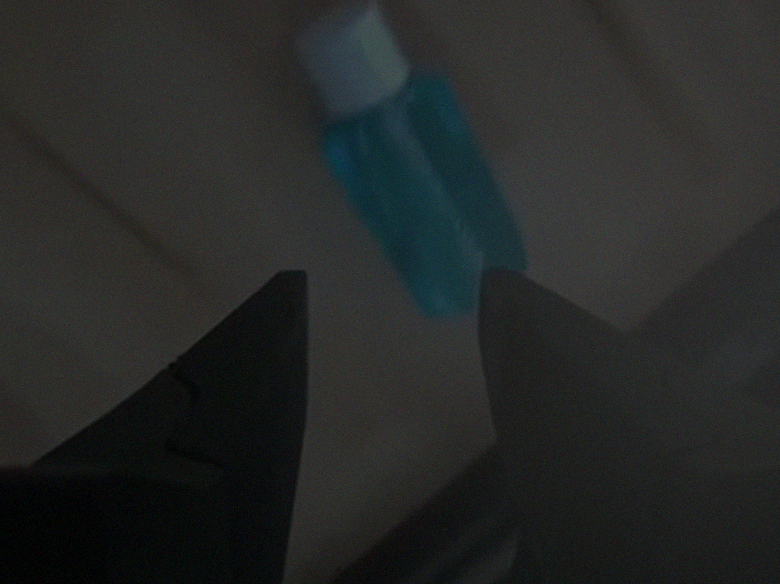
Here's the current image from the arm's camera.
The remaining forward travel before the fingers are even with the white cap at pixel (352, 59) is 0.08m.
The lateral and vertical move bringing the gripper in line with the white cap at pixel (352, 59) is 0.01m to the left and 0.02m up.
